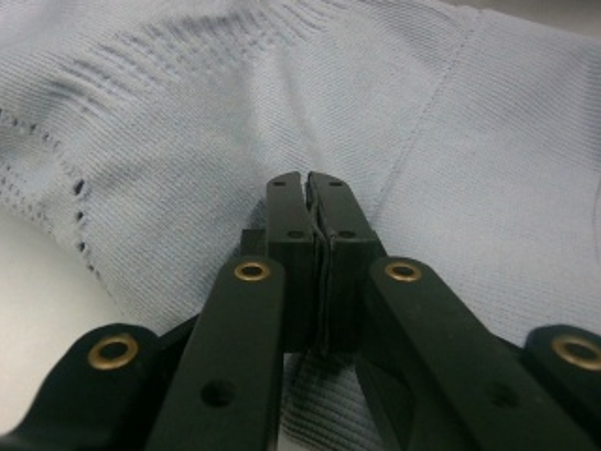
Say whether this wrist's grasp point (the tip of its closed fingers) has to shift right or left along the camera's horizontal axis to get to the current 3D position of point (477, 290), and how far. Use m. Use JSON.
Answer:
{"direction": "right", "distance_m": 0.044}

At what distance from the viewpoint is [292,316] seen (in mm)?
85

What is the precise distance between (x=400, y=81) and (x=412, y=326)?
0.120 m

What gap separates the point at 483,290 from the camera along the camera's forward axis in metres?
0.109

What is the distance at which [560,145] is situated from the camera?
145 mm

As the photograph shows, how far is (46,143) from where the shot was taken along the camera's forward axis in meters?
0.118

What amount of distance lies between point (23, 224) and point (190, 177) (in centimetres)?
6.8

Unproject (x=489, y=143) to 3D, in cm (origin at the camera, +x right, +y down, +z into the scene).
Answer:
(6.6, -2.9, 14.7)

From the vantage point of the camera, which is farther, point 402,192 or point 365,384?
point 402,192

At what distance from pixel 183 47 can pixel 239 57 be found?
22 mm

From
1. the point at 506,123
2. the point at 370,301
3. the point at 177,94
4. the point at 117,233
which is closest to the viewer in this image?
the point at 370,301

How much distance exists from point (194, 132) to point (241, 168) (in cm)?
1.8

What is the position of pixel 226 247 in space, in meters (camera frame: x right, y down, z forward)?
(-0.019, 0.006, 0.105)

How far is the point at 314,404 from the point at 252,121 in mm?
89

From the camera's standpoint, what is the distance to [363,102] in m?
0.152

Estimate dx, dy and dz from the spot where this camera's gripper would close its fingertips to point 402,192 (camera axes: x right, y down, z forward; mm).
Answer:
(30, -12, 20)

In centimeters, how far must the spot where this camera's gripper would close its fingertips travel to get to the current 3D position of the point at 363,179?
3.2

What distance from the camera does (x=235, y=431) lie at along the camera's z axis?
0.046 m

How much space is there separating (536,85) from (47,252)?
0.590ft

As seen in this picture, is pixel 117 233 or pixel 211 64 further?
pixel 211 64

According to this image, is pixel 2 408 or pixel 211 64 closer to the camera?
pixel 2 408

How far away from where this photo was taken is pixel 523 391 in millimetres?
53

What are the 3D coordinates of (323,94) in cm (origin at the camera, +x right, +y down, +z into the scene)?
(0.8, -4.8, 15.2)

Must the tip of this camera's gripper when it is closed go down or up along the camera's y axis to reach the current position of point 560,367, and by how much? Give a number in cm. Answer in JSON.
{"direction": "down", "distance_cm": 1.8}

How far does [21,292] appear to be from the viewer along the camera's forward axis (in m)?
0.121

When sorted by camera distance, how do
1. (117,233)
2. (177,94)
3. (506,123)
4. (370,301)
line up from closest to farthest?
(370,301) → (117,233) → (177,94) → (506,123)

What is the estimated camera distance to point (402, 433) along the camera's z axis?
6.8cm
